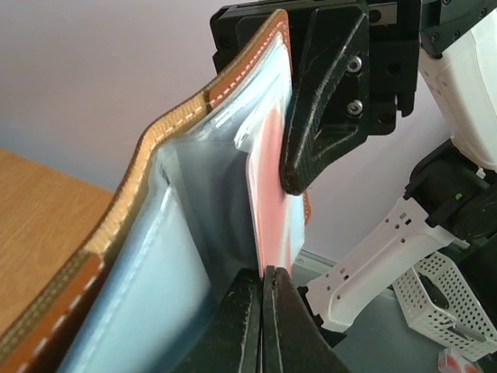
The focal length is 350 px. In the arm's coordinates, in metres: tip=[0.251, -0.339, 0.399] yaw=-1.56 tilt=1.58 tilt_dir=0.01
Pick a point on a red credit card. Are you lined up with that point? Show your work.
Red credit card: pixel (274, 205)
Going straight down, the gripper lands at: (261, 287)
Gap right in the image ≈ -0.003 m
Gap up in the image ≈ 0.020 m
Image right, in the arm's axes = (cos(yaw), sin(yaw)) = (cos(-1.56), sin(-1.56)) = (0.011, -1.000)
Image up, in the arm's axes = (-sin(yaw), cos(yaw)) = (1.000, 0.011)
Move = gap right × image right + gap up × image up = -0.003 × (0.011, -1.000) + 0.020 × (1.000, 0.011) = (0.020, 0.003) m
Goal = tip + move = (0.251, -0.339) + (0.020, 0.003) = (0.271, -0.336) m
Distance to move = √(0.020² + 0.003²) = 0.02022 m
Lined up (within 0.02 m)? 0.02022 ≥ 0.02, so no
